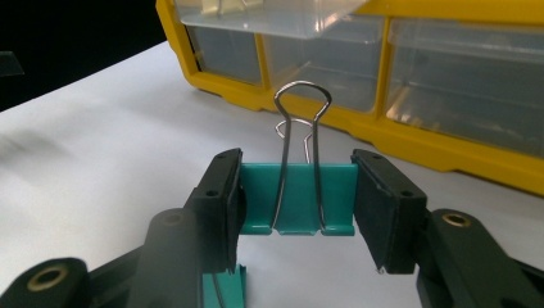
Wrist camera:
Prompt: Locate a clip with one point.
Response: column 297, row 196

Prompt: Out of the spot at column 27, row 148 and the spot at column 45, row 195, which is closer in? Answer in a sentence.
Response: The spot at column 45, row 195 is the nearer one.

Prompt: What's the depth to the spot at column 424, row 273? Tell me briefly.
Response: About 6.6 cm from the camera.

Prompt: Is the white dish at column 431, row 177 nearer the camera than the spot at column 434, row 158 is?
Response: I don't see the white dish anywhere in the frame.

